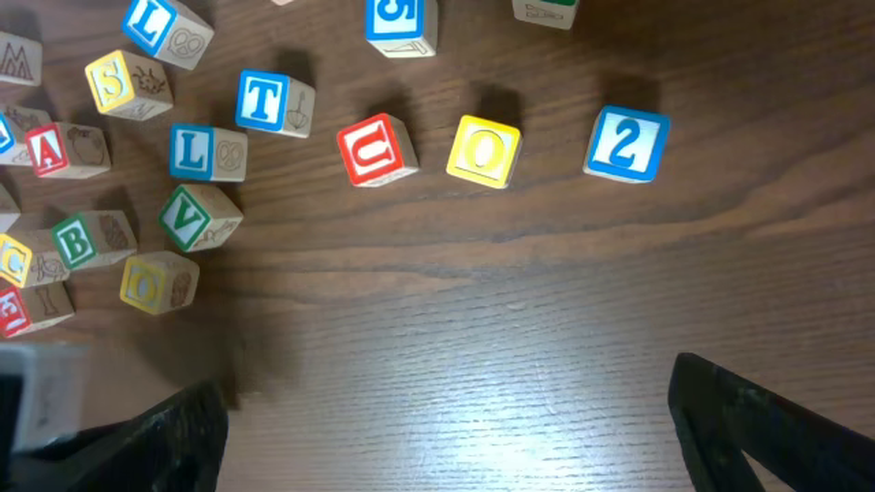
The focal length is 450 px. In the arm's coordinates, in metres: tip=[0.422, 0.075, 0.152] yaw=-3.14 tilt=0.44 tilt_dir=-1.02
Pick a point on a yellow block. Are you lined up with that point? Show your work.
Yellow block: at (484, 152)
Spot straight below the gripper: (502, 290)
Gap right in the picture ≈ -0.007 m
Gap up in the picture ≈ 0.073 m
Picture right, in the arm's axes = (cos(yaw), sin(yaw)) = (cos(-3.14), sin(-3.14)) = (-1.000, -0.002)
Picture up, in the arm's axes = (-sin(yaw), cos(yaw)) = (0.002, -1.000)
Move = gap right × picture right + gap up × picture up = -0.007 × (-1.000, -0.002) + 0.073 × (0.002, -1.000) = (0.007, -0.073) m
Goal = tip + move = (0.422, 0.075) + (0.007, -0.073) = (0.429, 0.002) m
Distance to move = √(0.007² + (-0.073)²) = 0.073 m
Lined up (within 0.02 m)? 0.073 ≥ 0.02, so no
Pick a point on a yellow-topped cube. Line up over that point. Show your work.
Yellow-topped cube: at (126, 75)
Spot straight below the gripper: (502, 290)
Gap right in the picture ≈ -0.218 m
Gap up in the picture ≈ 0.124 m
Picture right, in the arm's axes = (cos(yaw), sin(yaw)) = (cos(-3.14), sin(-3.14)) = (-1.000, -0.002)
Picture up, in the arm's axes = (-sin(yaw), cos(yaw)) = (0.002, -1.000)
Move = gap right × picture right + gap up × picture up = -0.218 × (-1.000, -0.002) + 0.124 × (0.002, -1.000) = (0.218, -0.124) m
Goal = tip + move = (0.422, 0.075) + (0.218, -0.124) = (0.640, -0.049) m
Distance to move = √(0.218² + (-0.124)²) = 0.251 m
Lined up to begin with (within 0.02 m)? 0.251 ≥ 0.02, so no
